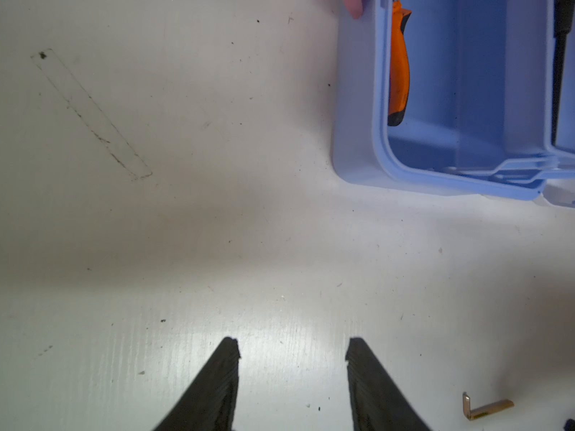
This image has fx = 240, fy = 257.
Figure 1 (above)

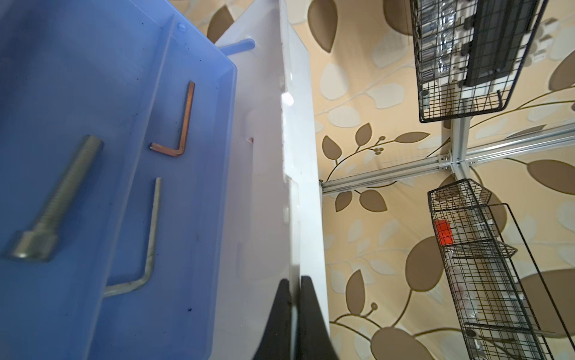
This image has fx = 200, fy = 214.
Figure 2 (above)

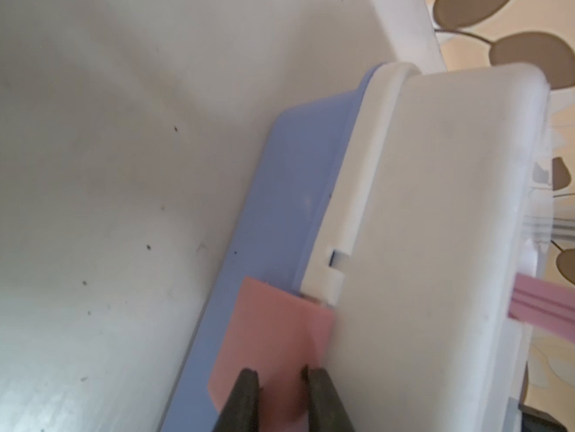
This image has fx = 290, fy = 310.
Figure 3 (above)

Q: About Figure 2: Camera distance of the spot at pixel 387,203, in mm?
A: 648 mm
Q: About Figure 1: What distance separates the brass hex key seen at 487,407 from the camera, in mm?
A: 244 mm
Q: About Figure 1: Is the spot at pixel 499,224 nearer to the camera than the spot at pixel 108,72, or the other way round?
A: The spot at pixel 108,72
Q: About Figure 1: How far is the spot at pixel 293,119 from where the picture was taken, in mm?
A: 193 mm
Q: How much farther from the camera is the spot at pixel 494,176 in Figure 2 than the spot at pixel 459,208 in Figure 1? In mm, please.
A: 280 mm
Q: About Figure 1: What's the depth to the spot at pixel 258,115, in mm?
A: 186 mm
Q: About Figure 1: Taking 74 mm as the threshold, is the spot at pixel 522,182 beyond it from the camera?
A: Yes
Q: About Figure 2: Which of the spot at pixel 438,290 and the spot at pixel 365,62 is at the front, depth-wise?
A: The spot at pixel 365,62
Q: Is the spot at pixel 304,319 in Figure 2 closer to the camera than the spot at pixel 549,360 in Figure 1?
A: Yes
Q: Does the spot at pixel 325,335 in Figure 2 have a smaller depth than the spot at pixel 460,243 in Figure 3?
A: Yes
